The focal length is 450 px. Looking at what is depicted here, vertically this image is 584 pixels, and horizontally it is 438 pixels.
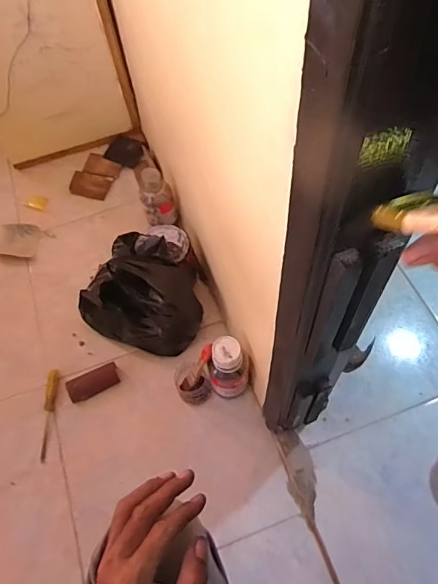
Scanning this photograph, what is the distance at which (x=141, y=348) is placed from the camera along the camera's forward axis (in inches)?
36.25

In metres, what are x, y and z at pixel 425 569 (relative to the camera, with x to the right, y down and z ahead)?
(0.325, 0.439, 0.708)

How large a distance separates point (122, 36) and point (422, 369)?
0.978m

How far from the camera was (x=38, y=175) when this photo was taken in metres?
1.225

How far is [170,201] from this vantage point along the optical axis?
101.6 cm

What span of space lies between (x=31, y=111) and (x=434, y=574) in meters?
1.247

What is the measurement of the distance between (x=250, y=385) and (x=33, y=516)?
45.5 cm

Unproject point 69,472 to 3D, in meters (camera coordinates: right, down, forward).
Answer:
(-0.277, 0.334, 0.830)

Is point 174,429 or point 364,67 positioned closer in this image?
point 364,67

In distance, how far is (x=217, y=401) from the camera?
0.869 metres

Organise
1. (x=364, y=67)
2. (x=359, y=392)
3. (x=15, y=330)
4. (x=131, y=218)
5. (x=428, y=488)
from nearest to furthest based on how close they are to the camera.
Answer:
(x=364, y=67) < (x=428, y=488) < (x=359, y=392) < (x=15, y=330) < (x=131, y=218)

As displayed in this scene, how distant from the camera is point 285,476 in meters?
0.798

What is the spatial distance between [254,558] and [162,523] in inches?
17.32

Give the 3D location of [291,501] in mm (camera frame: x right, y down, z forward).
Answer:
(125, 364, 779)

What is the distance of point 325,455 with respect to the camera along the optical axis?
80.7cm

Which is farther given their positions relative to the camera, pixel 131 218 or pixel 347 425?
pixel 131 218

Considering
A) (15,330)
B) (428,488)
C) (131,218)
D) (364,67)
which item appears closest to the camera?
(364,67)

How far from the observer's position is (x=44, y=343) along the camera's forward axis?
98.2cm

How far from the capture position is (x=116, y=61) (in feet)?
3.508

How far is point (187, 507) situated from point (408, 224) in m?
0.308

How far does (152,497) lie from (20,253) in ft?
2.723

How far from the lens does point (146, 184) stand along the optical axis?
3.113 feet
